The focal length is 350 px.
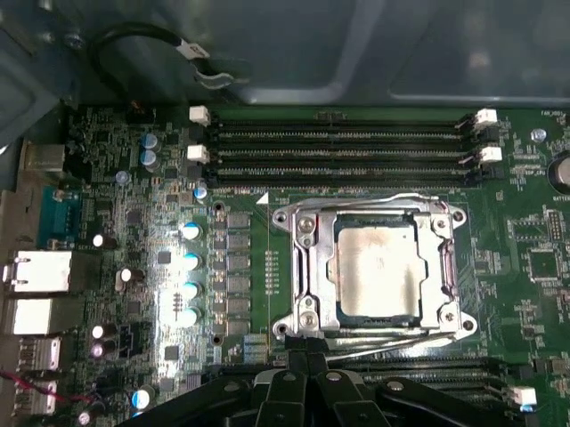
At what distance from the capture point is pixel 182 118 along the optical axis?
194 mm

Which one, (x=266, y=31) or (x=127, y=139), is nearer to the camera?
(x=266, y=31)

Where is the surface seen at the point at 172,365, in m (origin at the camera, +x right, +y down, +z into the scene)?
(-0.055, 0.072, 0.172)

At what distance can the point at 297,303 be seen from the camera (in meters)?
0.175

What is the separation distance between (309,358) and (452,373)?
8.9 cm

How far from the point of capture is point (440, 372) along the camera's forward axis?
0.174 meters

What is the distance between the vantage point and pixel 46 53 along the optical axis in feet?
0.430

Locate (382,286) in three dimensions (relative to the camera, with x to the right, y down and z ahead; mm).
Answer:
(49, 34, 175)

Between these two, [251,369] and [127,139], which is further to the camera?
[127,139]

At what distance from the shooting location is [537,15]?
0.135 m

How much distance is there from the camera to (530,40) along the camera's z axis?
14.9 centimetres

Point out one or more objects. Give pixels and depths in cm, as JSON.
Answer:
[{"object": "cpu", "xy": [376, 269], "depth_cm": 17.6}]

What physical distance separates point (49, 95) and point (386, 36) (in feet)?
0.451

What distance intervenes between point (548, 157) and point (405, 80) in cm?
9.8

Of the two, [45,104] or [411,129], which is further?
[411,129]

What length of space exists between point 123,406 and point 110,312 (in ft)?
0.148

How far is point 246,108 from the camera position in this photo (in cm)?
19.6

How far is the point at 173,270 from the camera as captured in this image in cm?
17.9
